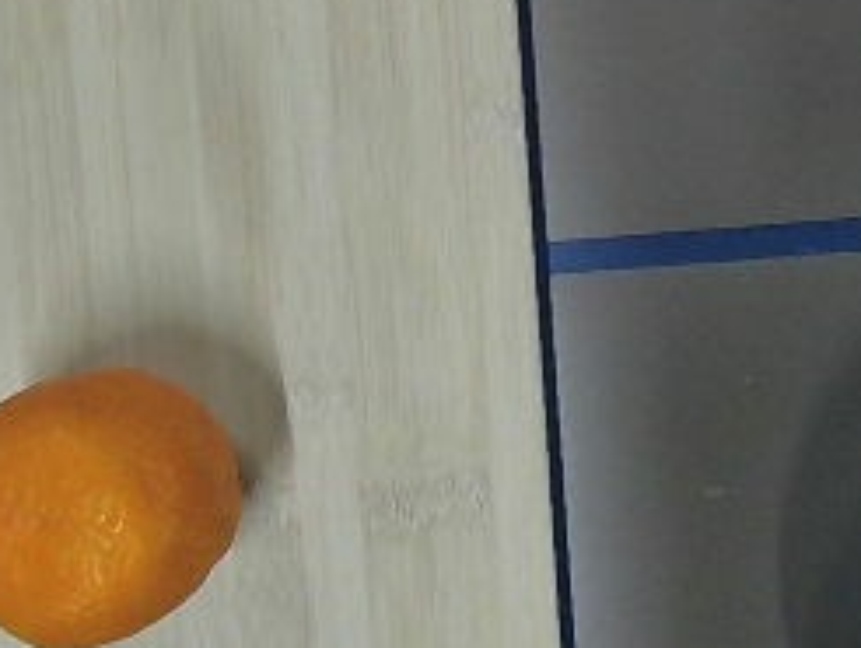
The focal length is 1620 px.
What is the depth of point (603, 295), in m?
0.480
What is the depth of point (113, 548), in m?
0.413
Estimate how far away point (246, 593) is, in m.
0.488
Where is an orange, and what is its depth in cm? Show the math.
Pixel: (96, 485)
Edges: (35, 388), (152, 623)
Span in pixels = √((152 − 35)² + (623 − 388)²) = 263 px
Physical span ≈ 6.9 cm
Depth = focal length × physical span / span in pixels = 1620 × 6.9 / 263 = 42.5 cm
